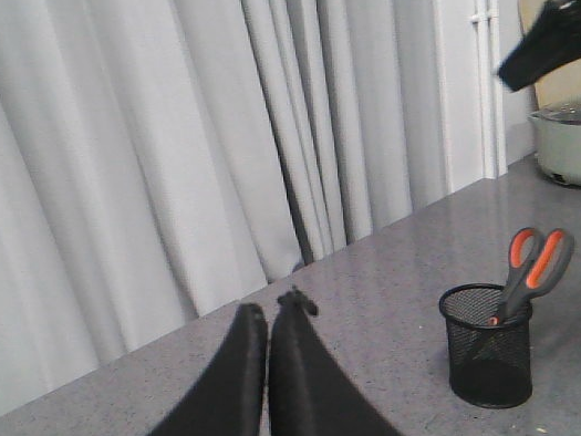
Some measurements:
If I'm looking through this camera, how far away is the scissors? 56.3 cm.
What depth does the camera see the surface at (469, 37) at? 109.6 cm.
